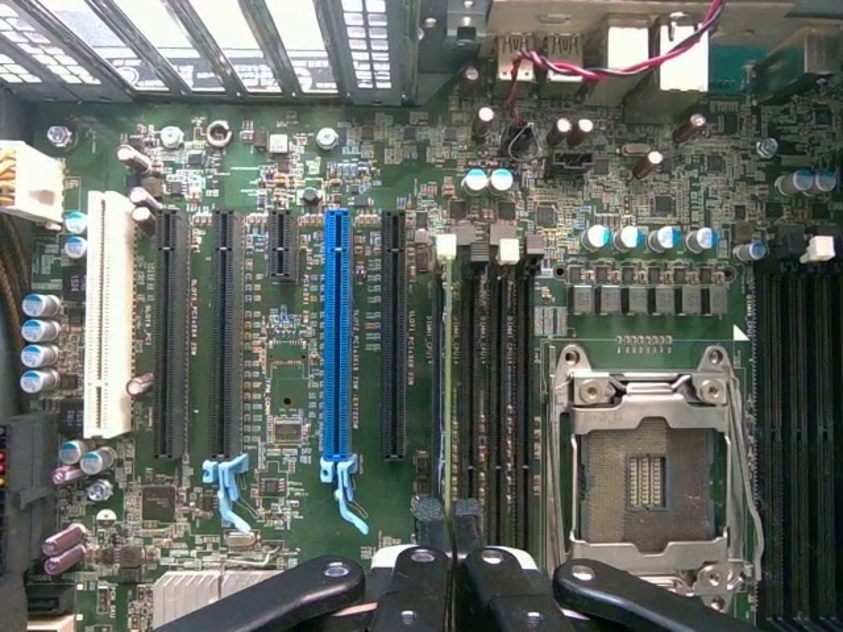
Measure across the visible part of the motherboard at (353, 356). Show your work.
Physical span ≈ 27.8 cm
Edge pixels: (33, 362), (770, 350)
Apparent span = √((770 − 33)² + (362 − 350)²) = 737 px
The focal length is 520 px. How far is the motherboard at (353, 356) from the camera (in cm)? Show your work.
Distance = focal length × physical span / apparent span = 520 × 27.8 / 737 = 19.6 cm
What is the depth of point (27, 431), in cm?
17.6
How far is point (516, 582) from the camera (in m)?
0.091
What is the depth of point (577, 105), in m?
0.201
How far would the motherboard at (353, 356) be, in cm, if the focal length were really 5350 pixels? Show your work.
Distance = focal length × physical span / apparent span = 5350 × 27.8 / 737 = 201.8 cm
